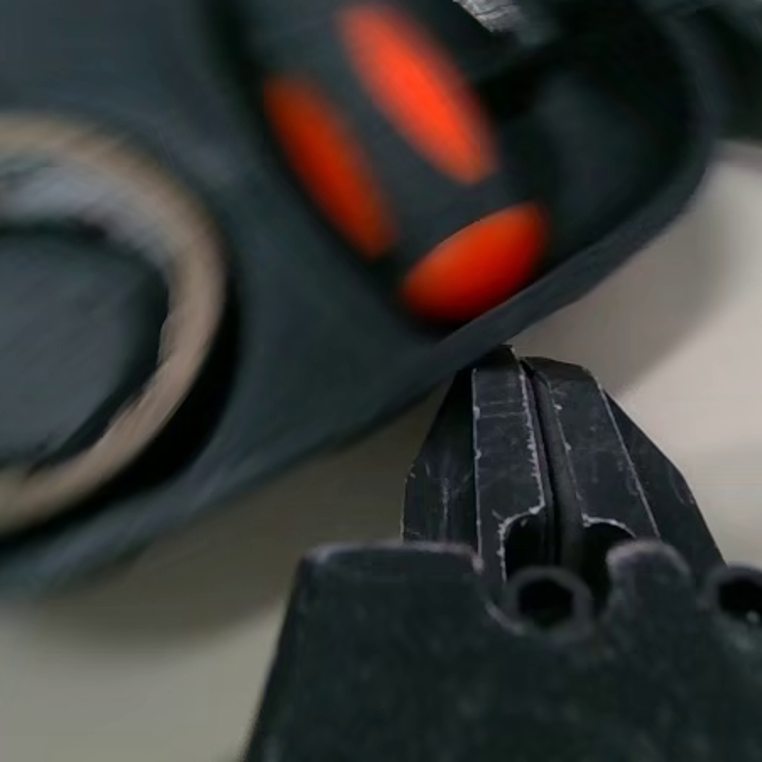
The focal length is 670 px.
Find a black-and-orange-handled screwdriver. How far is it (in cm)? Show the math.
Location: (381, 124)
Endpoints: (289, 163), (472, 88)
Apparent size = √((472 - 289)² + (163 - 88)²) = 198 px
Physical size ≈ 3.1 cm
Depth = focal length · physical size / apparent size = 670 · 3.1 / 198 = 10.5 cm
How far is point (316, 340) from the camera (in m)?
0.094
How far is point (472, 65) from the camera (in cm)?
10.9
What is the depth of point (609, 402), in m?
0.086
